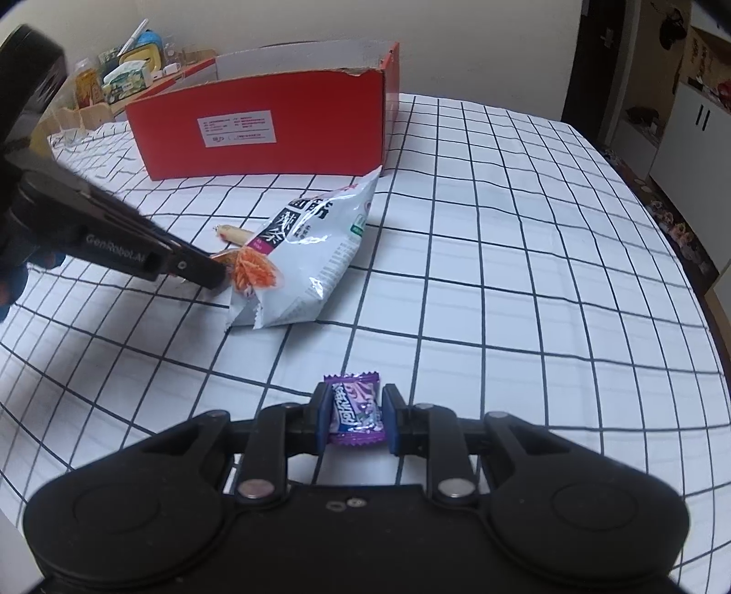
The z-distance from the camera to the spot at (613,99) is 1.76 m.
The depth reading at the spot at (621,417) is 0.15 m.
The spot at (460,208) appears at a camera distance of 0.27 m.
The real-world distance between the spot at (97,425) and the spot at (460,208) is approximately 0.32 m.
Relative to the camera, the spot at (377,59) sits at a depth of 0.36 m.
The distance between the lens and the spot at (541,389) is 0.17 m.
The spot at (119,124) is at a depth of 0.55 m.
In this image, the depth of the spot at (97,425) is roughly 0.16 m.
